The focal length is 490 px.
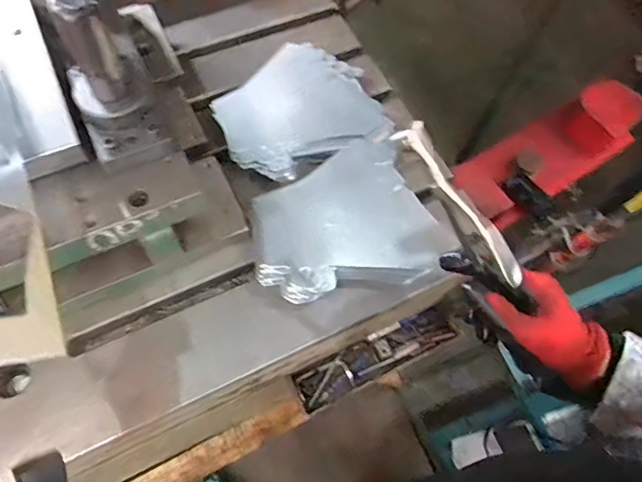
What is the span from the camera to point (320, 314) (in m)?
0.615

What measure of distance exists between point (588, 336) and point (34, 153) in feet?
1.702

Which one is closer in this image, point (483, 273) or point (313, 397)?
point (483, 273)

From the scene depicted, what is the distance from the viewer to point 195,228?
62.0cm

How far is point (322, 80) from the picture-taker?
2.555ft

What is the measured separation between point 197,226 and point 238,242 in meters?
0.055

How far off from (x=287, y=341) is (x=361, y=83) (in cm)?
43.5

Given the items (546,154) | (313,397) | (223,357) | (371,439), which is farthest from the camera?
(371,439)

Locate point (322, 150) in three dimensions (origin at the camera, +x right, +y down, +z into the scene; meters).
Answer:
(0.001, -0.129, 0.693)

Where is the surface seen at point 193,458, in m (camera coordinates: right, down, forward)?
(-0.317, 0.538, 1.210)

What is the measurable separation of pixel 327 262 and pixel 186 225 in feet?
0.607

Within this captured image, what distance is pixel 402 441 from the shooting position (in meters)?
1.402

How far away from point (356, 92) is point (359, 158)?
0.522 ft

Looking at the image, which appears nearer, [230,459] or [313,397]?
[313,397]

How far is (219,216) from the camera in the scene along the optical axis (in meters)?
0.634

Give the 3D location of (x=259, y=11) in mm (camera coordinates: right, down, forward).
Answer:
(-112, -418, 889)

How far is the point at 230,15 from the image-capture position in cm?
88.1

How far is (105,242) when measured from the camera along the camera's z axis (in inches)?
19.60

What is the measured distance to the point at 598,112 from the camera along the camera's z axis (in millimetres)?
1100

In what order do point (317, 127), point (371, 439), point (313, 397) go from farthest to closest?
point (371, 439) > point (313, 397) > point (317, 127)

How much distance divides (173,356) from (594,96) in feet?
3.390

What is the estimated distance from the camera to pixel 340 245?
603mm

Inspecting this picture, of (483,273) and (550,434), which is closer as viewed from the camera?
(483,273)
